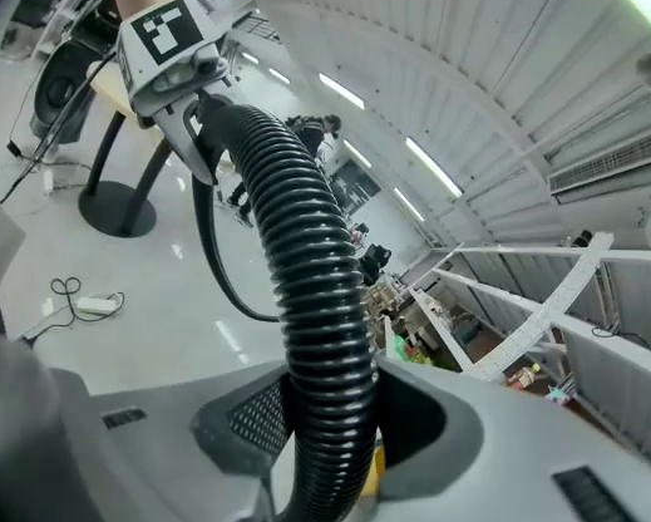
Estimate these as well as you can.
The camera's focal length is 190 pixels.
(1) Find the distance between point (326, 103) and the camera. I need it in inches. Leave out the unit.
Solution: 170.5
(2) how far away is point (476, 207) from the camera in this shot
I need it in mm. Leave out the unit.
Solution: 2745
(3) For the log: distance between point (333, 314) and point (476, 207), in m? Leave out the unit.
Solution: 3.877
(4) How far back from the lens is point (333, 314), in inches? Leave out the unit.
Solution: 3.1
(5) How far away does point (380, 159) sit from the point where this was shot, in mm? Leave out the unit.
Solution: 4902
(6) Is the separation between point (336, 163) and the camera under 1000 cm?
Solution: yes
